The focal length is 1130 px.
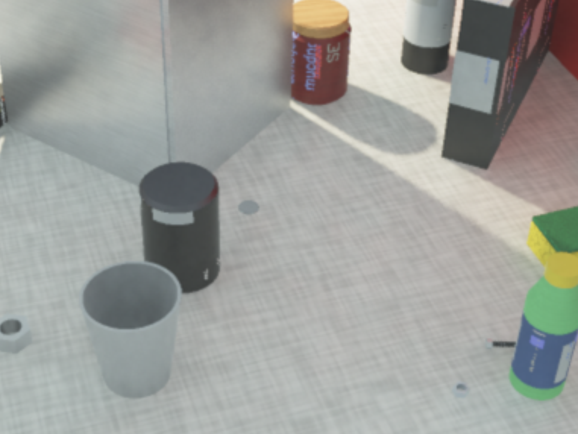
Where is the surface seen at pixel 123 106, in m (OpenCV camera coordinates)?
(-0.169, -0.112, 1.157)

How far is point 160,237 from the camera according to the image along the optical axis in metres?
1.04

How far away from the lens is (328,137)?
1.29 metres

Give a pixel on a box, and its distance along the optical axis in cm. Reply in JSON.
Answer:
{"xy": [507, 28], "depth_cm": 113.8}

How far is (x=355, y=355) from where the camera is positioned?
103.7 cm

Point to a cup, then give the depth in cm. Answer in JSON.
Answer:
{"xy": [132, 307], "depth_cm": 100.8}

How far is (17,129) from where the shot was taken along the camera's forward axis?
1286 millimetres

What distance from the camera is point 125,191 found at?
1209mm

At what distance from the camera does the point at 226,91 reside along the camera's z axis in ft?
3.93

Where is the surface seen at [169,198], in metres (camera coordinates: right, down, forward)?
(-0.109, -0.017, 1.031)

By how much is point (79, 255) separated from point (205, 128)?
18.8 centimetres

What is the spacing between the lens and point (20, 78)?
123.0 cm

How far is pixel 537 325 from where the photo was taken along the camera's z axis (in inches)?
37.40
